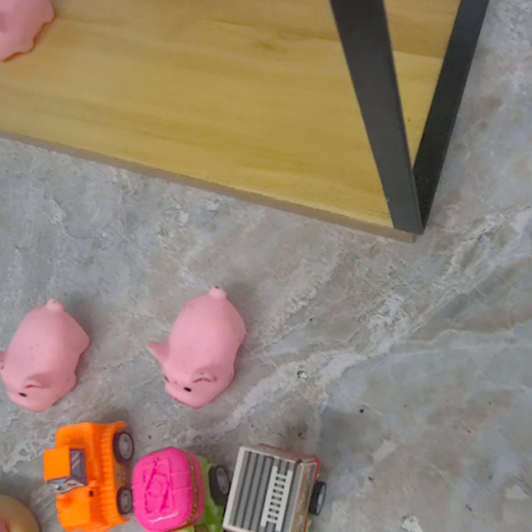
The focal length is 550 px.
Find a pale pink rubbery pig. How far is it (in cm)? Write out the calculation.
Position in the image: (194, 357)
Edge pixels: (165, 389), (237, 312)
Size in the image = sqrt((237 - 165)^2 + (389 - 312)^2) = 105 px
Actual size ≈ 4.3 cm
Distance from the camera = focal length * actual size / size in the image = 550 * 4.3 / 105 = 22.5 cm
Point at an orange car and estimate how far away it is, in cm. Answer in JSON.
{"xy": [90, 456], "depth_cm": 23.8}
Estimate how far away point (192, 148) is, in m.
0.270
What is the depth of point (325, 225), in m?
0.259
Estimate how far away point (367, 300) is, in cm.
24.7
